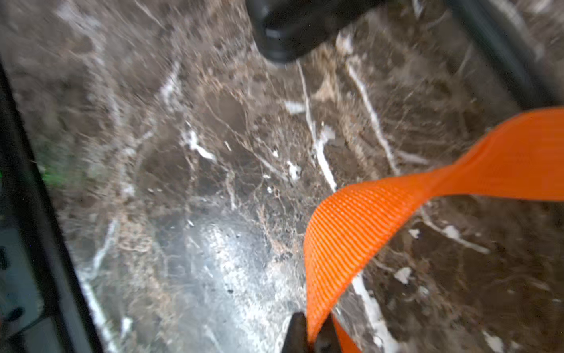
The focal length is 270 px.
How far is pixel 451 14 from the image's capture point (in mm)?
174

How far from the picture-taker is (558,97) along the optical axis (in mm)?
133

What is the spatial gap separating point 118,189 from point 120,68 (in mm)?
85

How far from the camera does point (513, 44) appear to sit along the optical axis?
0.14 metres

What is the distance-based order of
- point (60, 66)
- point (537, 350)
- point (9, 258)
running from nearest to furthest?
point (537, 350)
point (9, 258)
point (60, 66)

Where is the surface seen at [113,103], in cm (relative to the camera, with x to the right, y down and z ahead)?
(-12.2, -5.0, 21.1)

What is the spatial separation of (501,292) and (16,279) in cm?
30.6

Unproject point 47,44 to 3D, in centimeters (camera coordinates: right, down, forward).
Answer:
(-18.0, -9.6, 22.7)

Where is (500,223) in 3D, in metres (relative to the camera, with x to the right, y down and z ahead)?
(0.137, 0.027, 0.153)

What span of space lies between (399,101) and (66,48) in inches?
9.98

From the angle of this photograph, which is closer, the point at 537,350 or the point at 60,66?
the point at 537,350

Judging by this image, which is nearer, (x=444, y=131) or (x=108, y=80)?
(x=444, y=131)

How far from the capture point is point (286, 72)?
0.623 ft

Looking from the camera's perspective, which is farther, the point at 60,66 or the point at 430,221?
the point at 60,66

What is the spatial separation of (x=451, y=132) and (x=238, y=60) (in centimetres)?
15.5

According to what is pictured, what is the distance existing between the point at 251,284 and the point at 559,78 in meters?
0.24

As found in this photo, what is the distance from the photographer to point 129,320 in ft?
0.62

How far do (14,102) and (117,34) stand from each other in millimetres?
91

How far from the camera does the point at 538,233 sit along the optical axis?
0.15 metres

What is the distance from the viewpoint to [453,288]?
0.15m

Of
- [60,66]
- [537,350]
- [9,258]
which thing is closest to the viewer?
[537,350]

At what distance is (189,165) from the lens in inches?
7.64

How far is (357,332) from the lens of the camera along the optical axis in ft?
0.53
